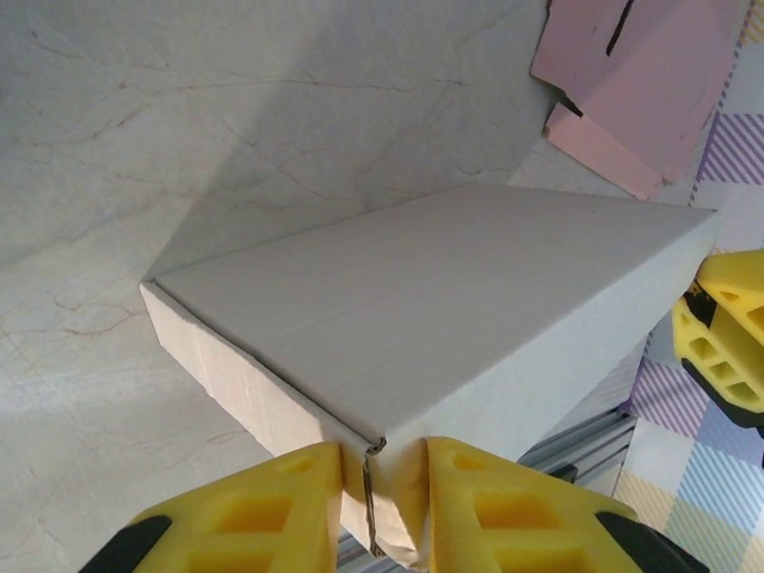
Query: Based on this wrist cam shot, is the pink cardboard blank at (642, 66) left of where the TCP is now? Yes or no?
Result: No.
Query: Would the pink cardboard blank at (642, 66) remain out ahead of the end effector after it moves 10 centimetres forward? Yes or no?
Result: Yes.
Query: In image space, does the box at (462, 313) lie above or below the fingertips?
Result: The box at (462, 313) appears above the fingertips in the picture.
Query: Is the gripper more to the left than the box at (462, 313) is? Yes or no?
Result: Yes.
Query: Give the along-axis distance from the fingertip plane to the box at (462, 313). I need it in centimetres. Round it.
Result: The box at (462, 313) is 4 centimetres ahead.
